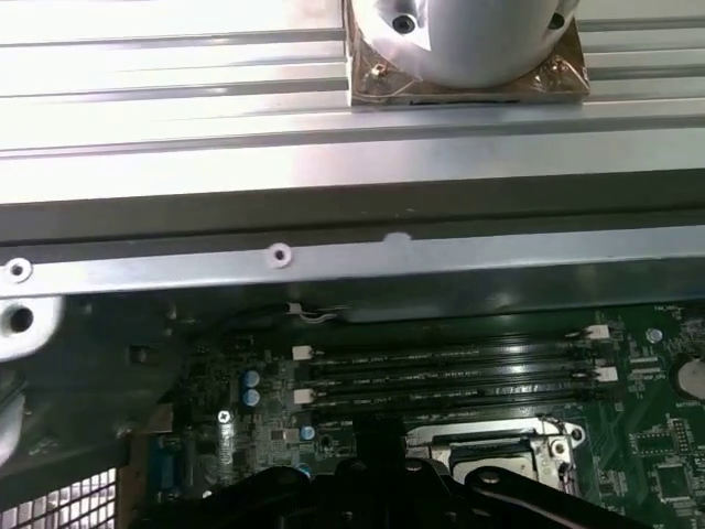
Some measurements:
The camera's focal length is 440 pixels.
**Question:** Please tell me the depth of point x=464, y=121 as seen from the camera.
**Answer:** About 28.4cm.

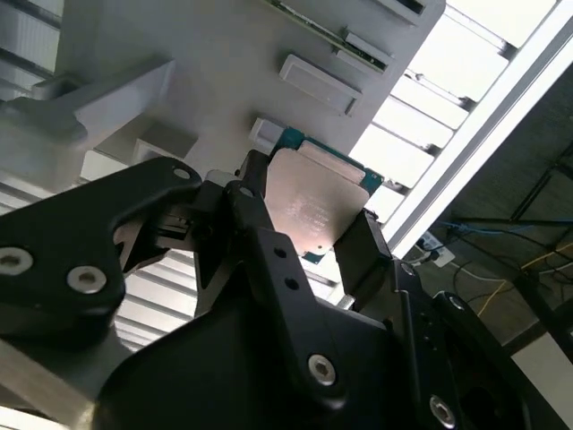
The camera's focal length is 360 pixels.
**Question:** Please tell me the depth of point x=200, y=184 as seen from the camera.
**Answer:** About 10.7cm.

